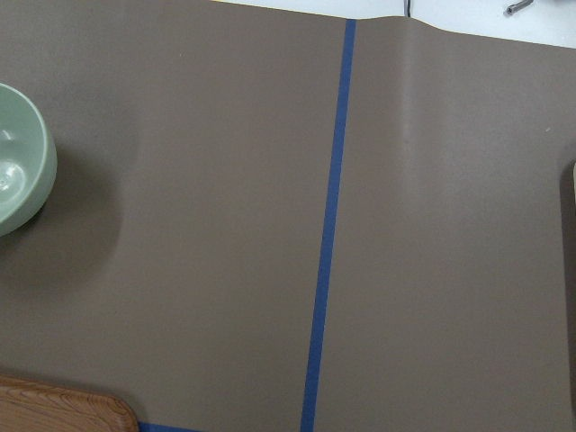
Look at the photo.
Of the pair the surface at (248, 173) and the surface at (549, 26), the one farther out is the surface at (549, 26).
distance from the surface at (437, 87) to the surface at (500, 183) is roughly 0.109 meters
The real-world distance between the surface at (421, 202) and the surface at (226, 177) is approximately 0.173 meters.
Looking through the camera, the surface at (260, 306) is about 0.339 meters away.
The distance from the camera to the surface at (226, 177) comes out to 0.371 meters.
